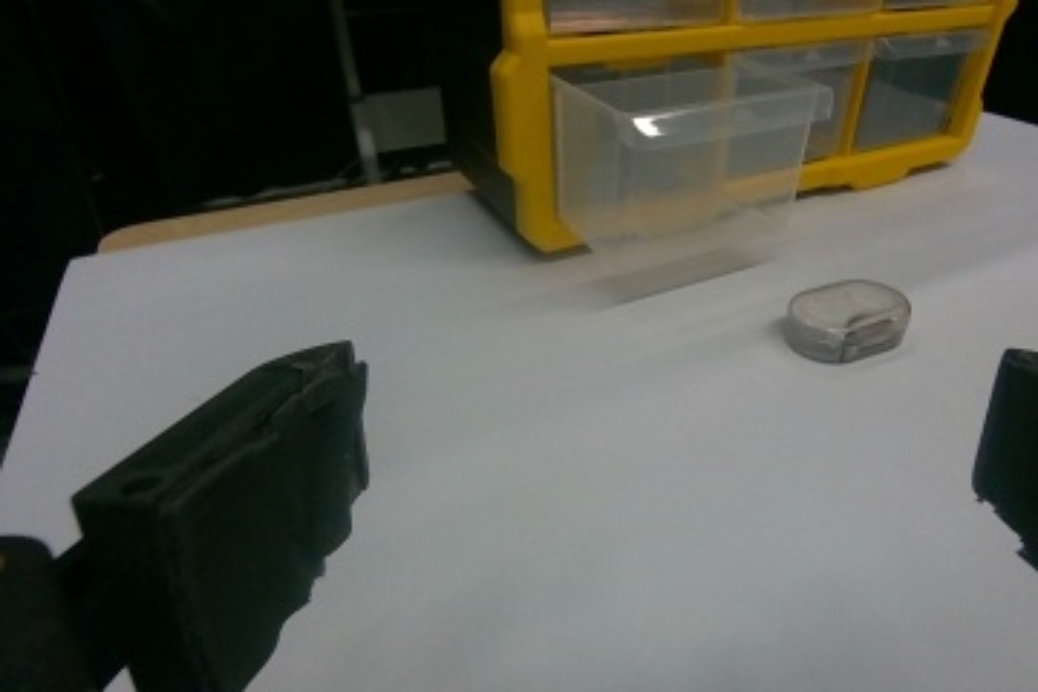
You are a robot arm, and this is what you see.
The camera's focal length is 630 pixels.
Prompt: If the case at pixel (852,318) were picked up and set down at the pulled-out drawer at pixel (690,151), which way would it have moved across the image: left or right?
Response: left

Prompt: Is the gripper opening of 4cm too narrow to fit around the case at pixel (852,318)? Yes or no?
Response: yes

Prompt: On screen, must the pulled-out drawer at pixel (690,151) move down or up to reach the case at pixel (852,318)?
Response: down

